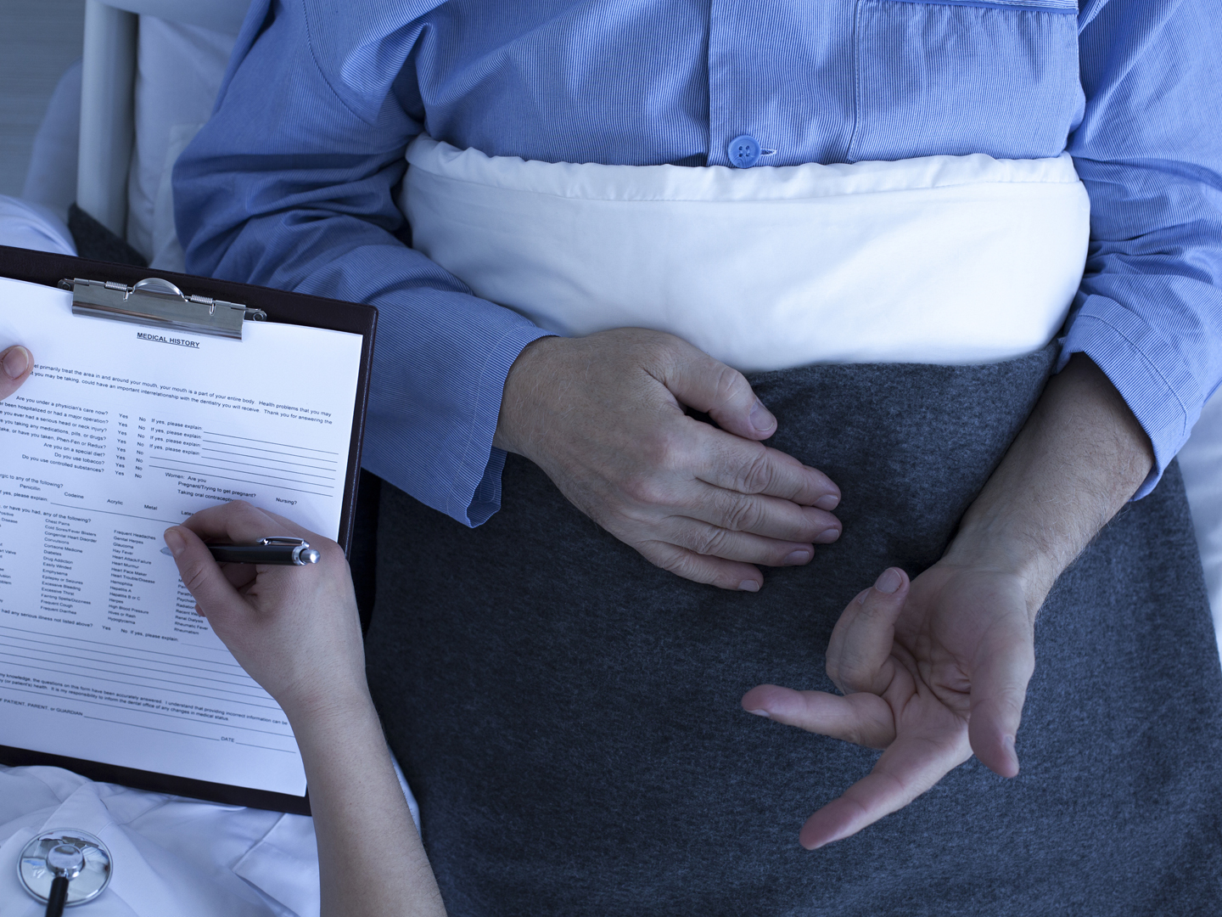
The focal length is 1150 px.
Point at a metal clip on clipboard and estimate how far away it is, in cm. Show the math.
Pixel: (160, 307)
Opposite edges: (60, 285), (266, 319)
Span in pixels = √((266 − 60)² + (319 − 285)²) = 209 px
Actual span ≈ 12.4 cm
Distance = focal length × actual span ÷ span in pixels = 1150 × 12.4 ÷ 209 = 68.2 cm
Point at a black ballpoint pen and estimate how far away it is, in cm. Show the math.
Pixel: (264, 552)
Opposite edges: (161, 552), (316, 552)
Span in pixels = 316 − 161 = 155 px
Actual span ≈ 8.7 cm
Distance = focal length × actual span ÷ span in pixels = 1150 × 8.7 ÷ 155 = 64.5 cm
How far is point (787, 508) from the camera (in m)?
0.744
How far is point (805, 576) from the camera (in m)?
0.759
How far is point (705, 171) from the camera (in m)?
0.748
